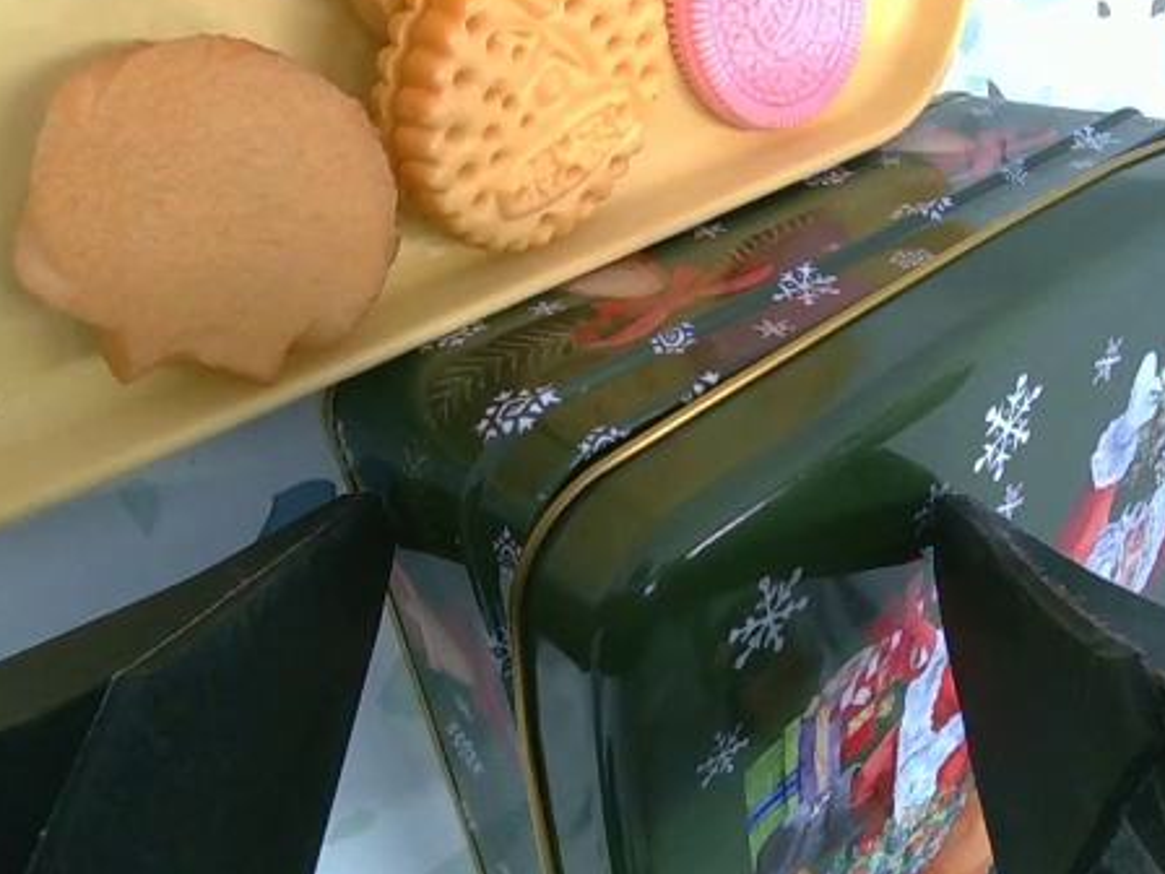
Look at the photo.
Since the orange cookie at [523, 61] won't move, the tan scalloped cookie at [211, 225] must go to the right in the image to meet it.
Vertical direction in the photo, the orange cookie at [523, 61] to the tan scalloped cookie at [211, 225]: down.
